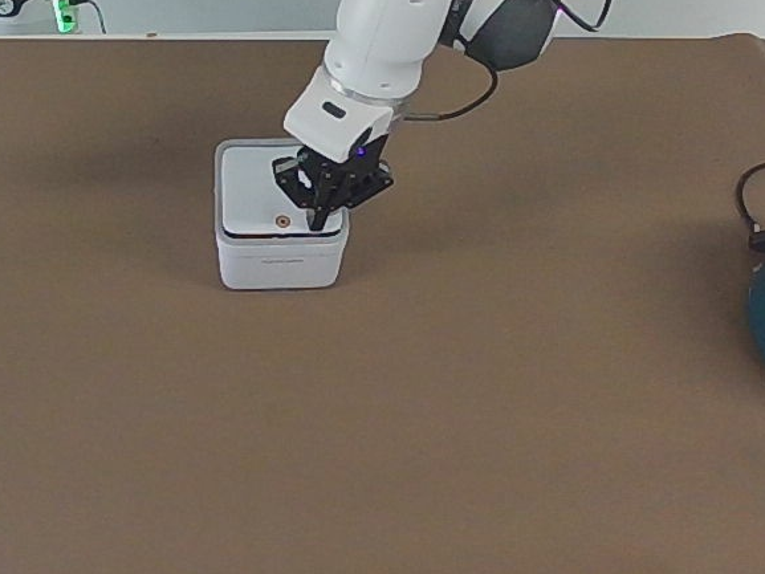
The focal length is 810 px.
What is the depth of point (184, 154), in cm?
111.8
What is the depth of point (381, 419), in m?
0.90
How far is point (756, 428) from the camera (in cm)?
90.5
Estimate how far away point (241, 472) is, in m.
0.87
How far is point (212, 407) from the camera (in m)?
0.91
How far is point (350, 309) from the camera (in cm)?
98.4
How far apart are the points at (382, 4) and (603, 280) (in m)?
0.56
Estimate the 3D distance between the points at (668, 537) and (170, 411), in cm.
53.5
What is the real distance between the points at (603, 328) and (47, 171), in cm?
73.3
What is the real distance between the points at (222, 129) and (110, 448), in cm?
46.5
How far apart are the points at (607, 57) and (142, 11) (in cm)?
115.5
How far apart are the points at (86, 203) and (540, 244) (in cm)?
58.9
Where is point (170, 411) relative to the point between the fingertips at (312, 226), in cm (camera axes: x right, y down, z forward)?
-15.7, 20.7, 1.0
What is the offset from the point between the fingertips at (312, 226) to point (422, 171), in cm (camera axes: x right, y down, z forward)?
16.3, -6.6, 21.1
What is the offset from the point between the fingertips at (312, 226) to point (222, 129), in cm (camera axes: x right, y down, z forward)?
-11.1, -12.7, 25.1
